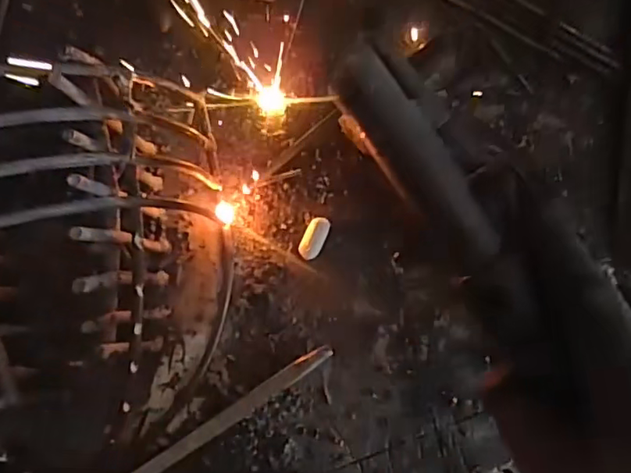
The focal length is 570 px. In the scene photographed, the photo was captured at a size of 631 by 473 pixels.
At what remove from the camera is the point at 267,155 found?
333mm

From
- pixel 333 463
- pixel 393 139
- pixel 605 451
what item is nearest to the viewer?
pixel 605 451

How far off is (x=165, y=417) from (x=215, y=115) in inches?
6.78

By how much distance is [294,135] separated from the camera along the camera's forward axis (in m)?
0.334

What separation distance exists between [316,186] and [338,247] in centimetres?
3.8

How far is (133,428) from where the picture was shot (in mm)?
312

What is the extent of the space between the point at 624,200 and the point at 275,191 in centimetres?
19.7

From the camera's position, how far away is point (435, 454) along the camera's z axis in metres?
0.316

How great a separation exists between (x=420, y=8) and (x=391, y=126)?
0.141 metres

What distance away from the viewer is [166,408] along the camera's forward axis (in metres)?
0.316

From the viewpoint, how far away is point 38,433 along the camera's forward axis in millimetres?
300

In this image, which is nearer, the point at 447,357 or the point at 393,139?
the point at 393,139

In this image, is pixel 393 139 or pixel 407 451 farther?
pixel 407 451

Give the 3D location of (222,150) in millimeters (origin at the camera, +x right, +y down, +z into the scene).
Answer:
(-54, -50, 332)

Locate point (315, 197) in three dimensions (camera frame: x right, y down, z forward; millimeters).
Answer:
(0, -22, 332)

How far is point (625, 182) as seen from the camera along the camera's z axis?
0.324 m

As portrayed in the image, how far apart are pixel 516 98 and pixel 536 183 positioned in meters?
0.052

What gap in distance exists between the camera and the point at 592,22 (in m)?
0.335

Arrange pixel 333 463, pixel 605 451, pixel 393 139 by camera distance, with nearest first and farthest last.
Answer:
pixel 605 451 < pixel 393 139 < pixel 333 463

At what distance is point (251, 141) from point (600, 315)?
0.681ft

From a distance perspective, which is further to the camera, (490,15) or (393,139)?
(490,15)

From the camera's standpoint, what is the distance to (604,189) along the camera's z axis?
329 mm

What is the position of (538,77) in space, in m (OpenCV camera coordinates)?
(0.131, -0.093, 0.336)
